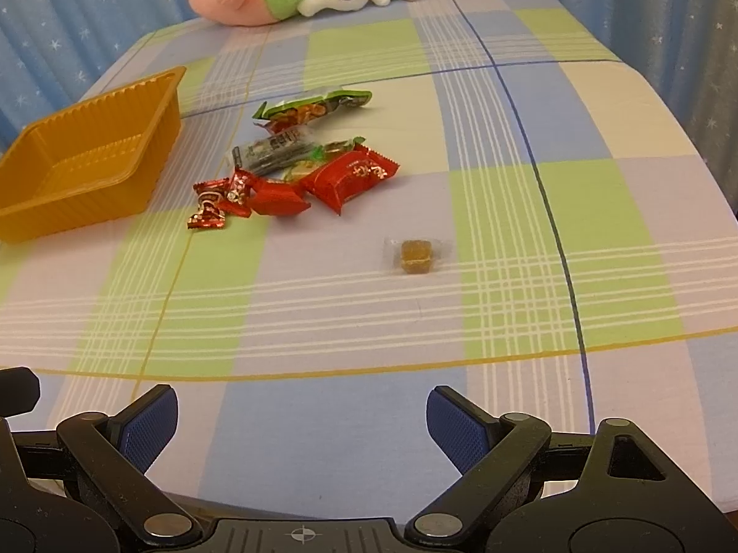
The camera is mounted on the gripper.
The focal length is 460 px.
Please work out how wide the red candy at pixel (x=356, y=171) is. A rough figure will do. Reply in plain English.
The width across the red candy at pixel (x=356, y=171) works out to 3 cm.

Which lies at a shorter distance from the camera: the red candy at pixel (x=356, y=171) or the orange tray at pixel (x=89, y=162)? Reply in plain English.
Between the red candy at pixel (x=356, y=171) and the orange tray at pixel (x=89, y=162), the one closer to the camera is the red candy.

